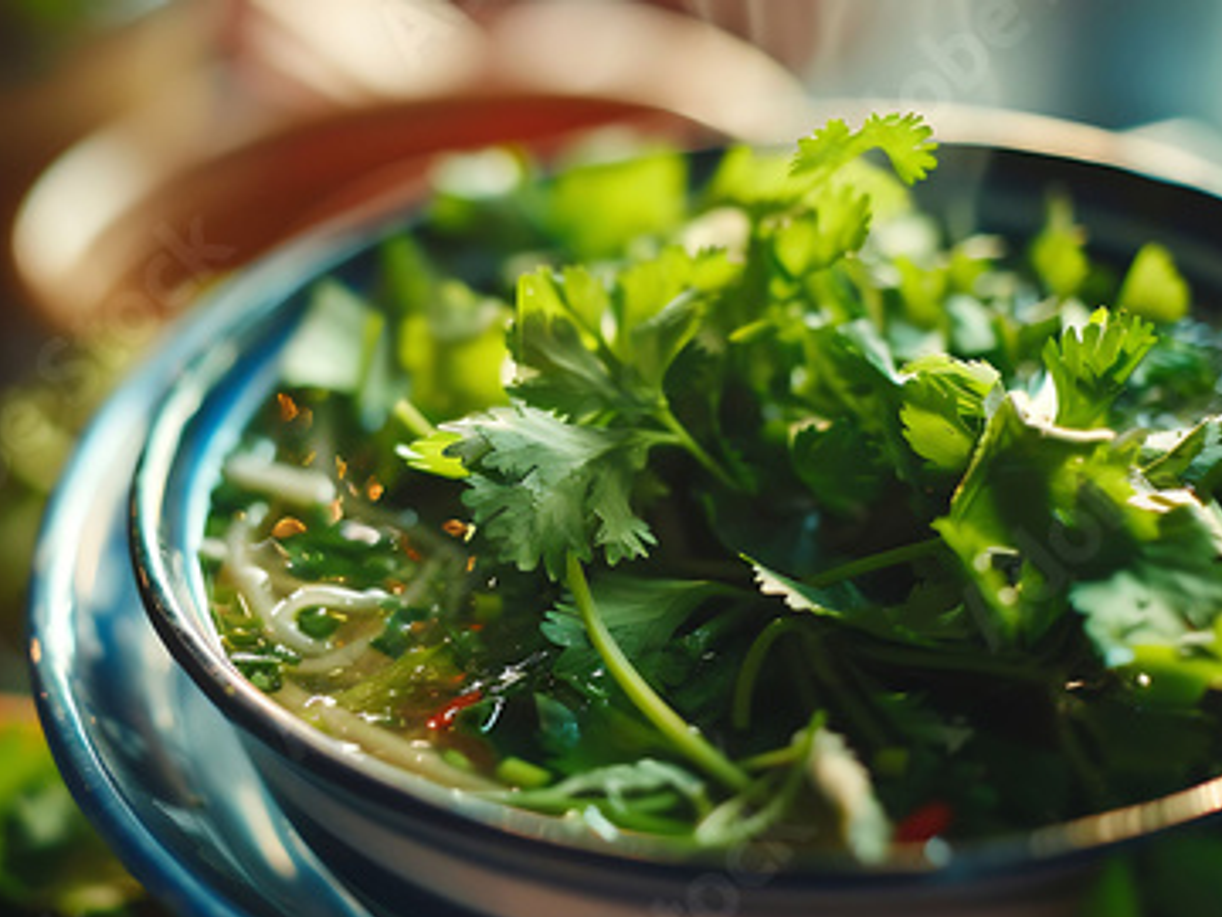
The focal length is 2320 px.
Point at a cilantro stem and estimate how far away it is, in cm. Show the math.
Pixel: (646, 691)
Edges: (568, 555), (734, 789)
Span in pixels = sqrt((734 - 568)^2 + (789 - 555)^2) = 287 px
True span ≈ 3.1 cm
Depth = focal length * true span / span in pixels = 2320 * 3.1 / 287 = 25.1 cm
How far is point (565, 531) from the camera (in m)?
0.27
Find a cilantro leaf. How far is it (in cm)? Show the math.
Pixel: (1020, 517)
Edges: (996, 643), (1040, 422)
Span in pixels = sqrt((1040 - 996)^2 + (643 - 422)^2) = 225 px
True span ≈ 2.5 cm
Depth = focal length * true span / span in pixels = 2320 * 2.5 / 225 = 25.8 cm
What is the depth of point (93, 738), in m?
0.28
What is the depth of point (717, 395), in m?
0.29
